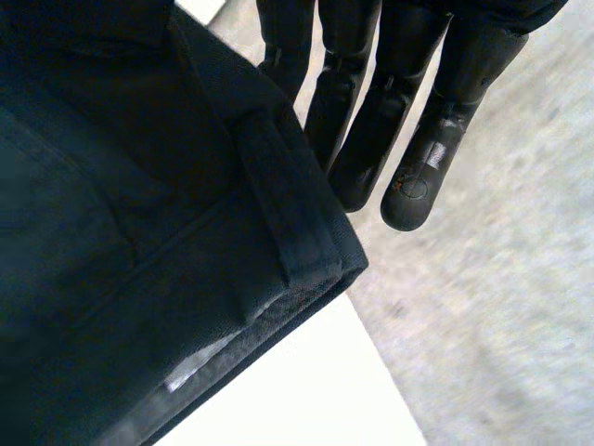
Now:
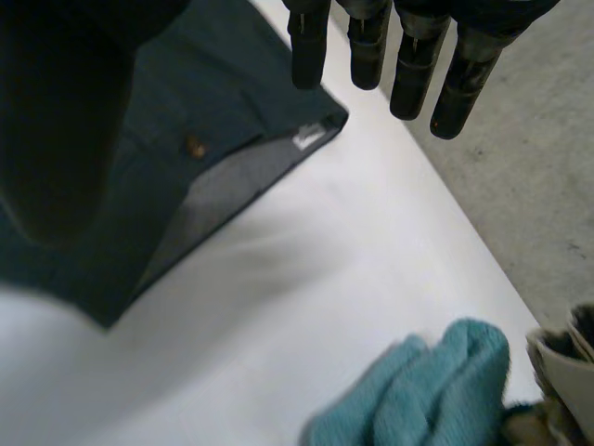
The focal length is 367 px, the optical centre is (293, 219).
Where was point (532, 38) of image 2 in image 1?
[443, 211]
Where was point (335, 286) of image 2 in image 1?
out of view
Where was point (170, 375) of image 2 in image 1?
out of view
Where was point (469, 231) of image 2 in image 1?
[387, 394]
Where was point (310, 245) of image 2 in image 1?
out of view
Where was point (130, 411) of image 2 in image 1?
out of view
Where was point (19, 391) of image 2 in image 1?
out of view
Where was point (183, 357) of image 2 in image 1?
out of view
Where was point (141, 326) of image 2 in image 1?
out of view
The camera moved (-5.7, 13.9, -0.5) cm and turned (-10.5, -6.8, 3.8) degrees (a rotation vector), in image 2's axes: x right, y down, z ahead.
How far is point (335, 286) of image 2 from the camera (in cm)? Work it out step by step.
Match in image 1: out of view, so can't triangulate
Depth by eye ≈ 31.1 cm
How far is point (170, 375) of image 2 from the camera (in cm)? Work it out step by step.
Match in image 1: out of view, so can't triangulate
Depth by eye ≈ 19.8 cm
